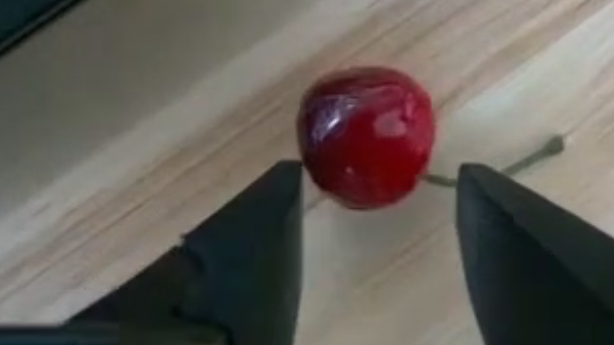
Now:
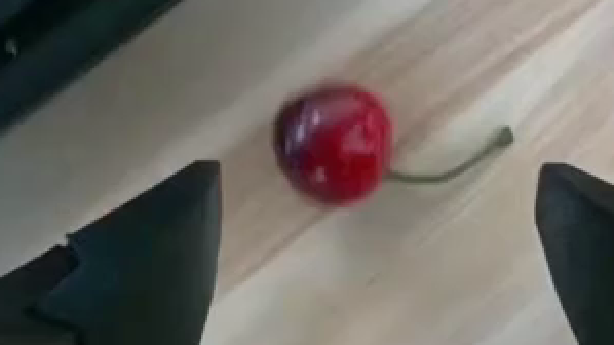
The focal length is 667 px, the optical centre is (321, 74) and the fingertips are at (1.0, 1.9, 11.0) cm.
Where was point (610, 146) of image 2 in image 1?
out of view
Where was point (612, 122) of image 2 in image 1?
out of view
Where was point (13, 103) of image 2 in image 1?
out of view
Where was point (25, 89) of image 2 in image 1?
[15, 12]
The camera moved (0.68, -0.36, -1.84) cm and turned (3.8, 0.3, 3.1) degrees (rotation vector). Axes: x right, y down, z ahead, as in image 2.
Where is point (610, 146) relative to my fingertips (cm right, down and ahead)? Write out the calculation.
Match in image 1: out of view, so can't triangulate
Estimated depth: about 14.7 cm
Right of the camera = (x - centre x) * depth / focal length = (610 - 321) * 14.7 / 667 = 6.4 cm
Down from the camera = (y - centre y) * depth / focal length = (146 - 74) * 14.7 / 667 = 1.6 cm
Offset = (right, down, depth) - fingertips = (6.4, 1.6, 14.7) - (1.0, 1.9, 11.0) = (5.4, -0.3, 3.7) cm
Is that point where the fingertips would close? no
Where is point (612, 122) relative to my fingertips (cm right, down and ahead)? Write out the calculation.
Match in image 1: out of view, so can't triangulate
Estimated depth: about 14.7 cm
Right of the camera = (x - centre x) * depth / focal length = (612 - 321) * 14.7 / 667 = 6.4 cm
Down from the camera = (y - centre y) * depth / focal length = (122 - 74) * 14.7 / 667 = 1.1 cm
Offset = (right, down, depth) - fingertips = (6.4, 1.1, 14.7) - (1.0, 1.9, 11.0) = (5.4, -0.8, 3.7) cm
Is that point where the fingertips would close? no
